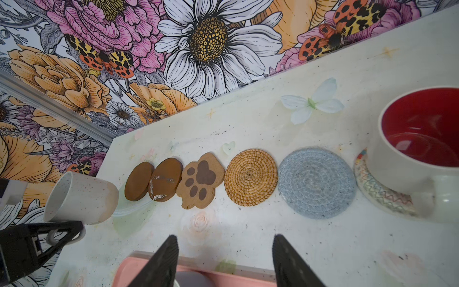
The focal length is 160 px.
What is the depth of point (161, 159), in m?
0.47
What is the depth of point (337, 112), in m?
0.28
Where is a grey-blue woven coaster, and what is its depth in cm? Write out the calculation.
Pixel: (316, 185)
Opposite edges: (316, 147), (316, 218)
Size in pixels = 218 − 147 = 71 px
Physical size ≈ 10.4 cm
Distance from the camera = focal length × physical size ÷ size in pixels = 160 × 10.4 ÷ 71 = 23.4 cm
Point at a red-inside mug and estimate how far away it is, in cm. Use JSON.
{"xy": [413, 147], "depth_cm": 19.6}
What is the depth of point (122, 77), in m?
0.48
